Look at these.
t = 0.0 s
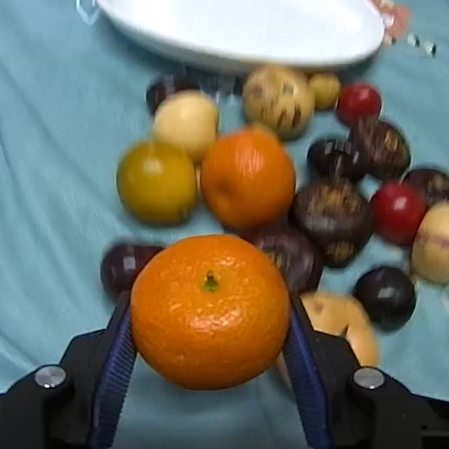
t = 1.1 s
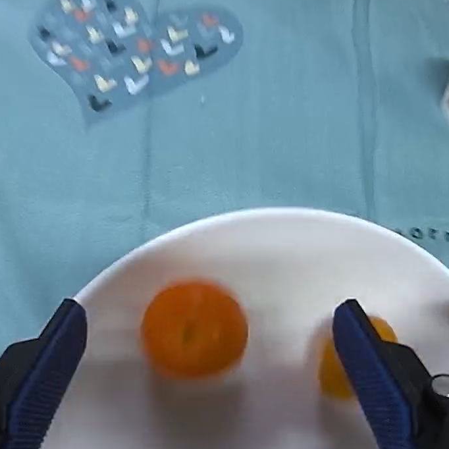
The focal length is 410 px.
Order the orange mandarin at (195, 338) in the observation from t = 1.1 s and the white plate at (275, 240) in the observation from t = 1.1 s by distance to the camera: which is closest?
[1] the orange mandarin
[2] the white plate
[1] the orange mandarin
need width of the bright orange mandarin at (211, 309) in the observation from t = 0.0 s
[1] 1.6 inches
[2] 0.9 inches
[1] 1.6 inches
